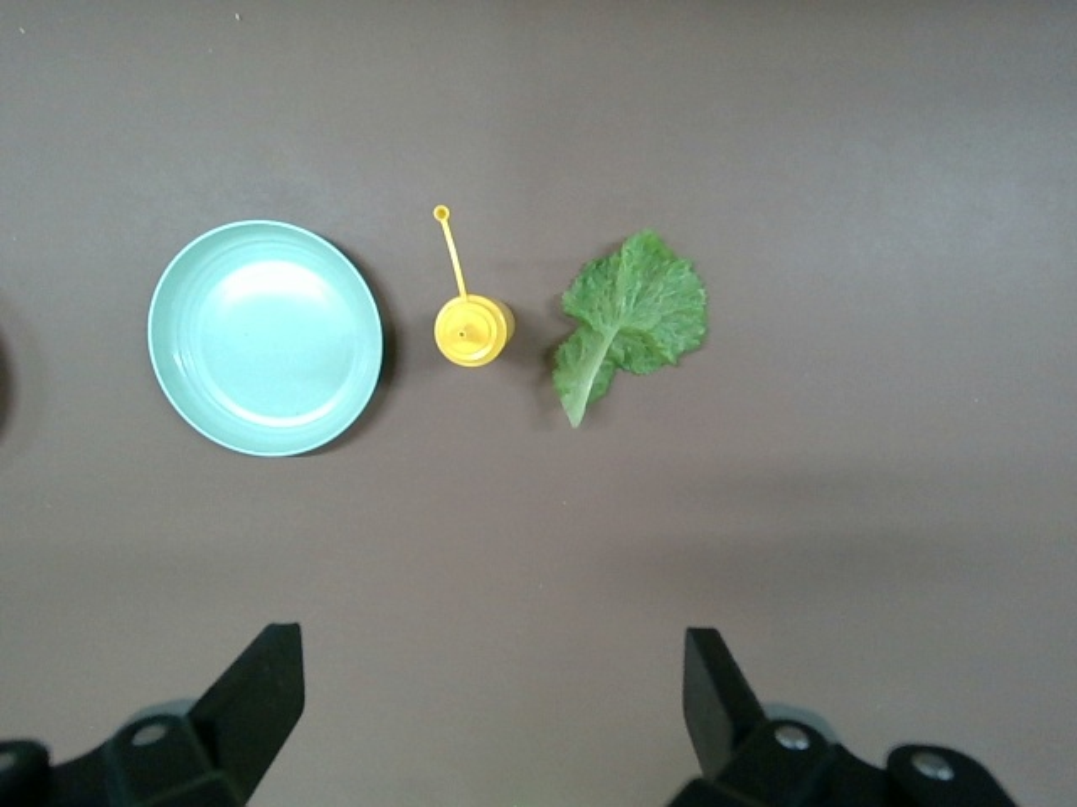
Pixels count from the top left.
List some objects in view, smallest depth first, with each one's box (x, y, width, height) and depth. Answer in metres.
1. yellow squeeze bottle: [432, 205, 83, 162]; 0.421 m
2. green lettuce leaf: [554, 230, 153, 197]; 0.548 m
3. turquoise plate: [148, 220, 234, 236]; 0.566 m

